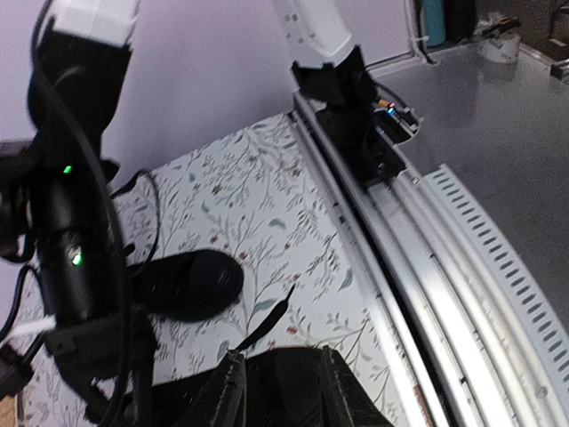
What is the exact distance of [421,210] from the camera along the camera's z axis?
0.32 metres

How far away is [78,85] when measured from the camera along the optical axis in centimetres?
12.6

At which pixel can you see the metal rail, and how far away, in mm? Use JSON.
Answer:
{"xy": [418, 250], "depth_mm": 295}

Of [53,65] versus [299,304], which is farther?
[299,304]

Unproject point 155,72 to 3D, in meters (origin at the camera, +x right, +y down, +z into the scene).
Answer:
(-0.236, -0.254, 0.492)

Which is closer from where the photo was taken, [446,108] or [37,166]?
[37,166]

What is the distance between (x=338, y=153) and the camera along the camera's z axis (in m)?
0.43

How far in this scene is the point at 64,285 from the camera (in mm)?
145

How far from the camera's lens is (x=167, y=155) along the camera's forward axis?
0.62 meters

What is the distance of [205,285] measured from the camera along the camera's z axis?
0.30 meters

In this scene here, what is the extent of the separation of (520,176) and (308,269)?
0.960 feet

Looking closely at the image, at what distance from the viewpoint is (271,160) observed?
0.47m

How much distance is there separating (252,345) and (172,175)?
0.37 meters

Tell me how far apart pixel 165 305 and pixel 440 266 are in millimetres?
296

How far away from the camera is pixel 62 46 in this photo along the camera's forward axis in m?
0.12

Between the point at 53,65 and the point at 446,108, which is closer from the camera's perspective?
the point at 53,65

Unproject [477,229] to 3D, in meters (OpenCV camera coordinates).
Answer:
(0.213, 0.022, 0.283)

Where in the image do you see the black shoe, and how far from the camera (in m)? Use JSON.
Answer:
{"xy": [284, 395], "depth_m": 0.206}

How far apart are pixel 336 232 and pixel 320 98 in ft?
0.55
